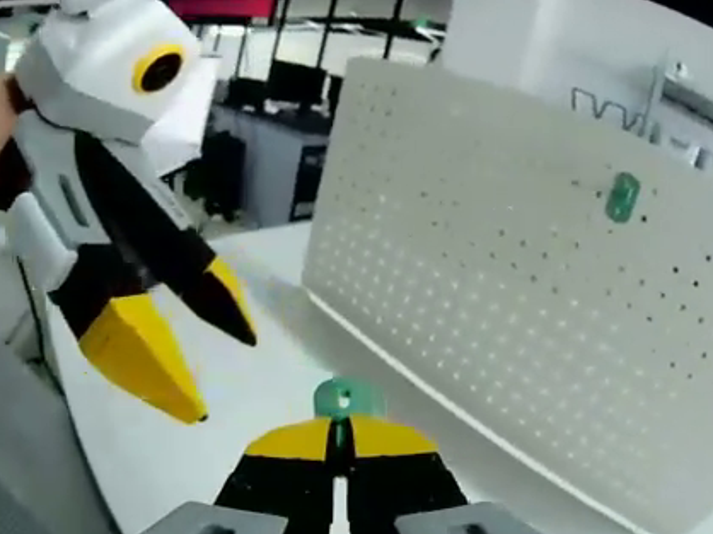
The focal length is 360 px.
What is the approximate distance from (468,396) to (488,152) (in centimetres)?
28.5

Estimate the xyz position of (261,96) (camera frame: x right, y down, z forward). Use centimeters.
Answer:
(-75.8, -137.7, 262.2)

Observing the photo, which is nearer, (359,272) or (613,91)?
(359,272)

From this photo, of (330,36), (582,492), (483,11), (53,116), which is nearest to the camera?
(53,116)

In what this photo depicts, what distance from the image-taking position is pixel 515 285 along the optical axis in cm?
34.9

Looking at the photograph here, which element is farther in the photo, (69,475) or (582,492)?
(582,492)

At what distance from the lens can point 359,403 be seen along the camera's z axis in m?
0.124

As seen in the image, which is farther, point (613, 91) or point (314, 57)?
point (314, 57)

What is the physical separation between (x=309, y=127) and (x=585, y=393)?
2.450 metres

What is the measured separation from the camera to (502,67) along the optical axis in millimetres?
2174

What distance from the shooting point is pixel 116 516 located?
203mm

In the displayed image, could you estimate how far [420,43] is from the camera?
319.2 centimetres

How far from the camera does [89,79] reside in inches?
3.69

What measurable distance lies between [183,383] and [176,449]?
0.866 ft

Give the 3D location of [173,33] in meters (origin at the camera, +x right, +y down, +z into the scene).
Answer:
(-0.075, -0.096, 0.112)

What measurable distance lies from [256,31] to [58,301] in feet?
19.573

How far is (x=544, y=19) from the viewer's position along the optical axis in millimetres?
1935

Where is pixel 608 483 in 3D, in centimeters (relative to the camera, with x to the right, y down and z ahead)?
(29.9, 25.9, 29.1)

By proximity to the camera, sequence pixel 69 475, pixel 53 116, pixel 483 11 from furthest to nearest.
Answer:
1. pixel 483 11
2. pixel 69 475
3. pixel 53 116

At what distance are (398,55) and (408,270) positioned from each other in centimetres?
373.5

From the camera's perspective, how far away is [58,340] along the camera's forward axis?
338 millimetres

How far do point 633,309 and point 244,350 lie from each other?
17.48 inches

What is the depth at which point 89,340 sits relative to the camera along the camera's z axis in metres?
0.087
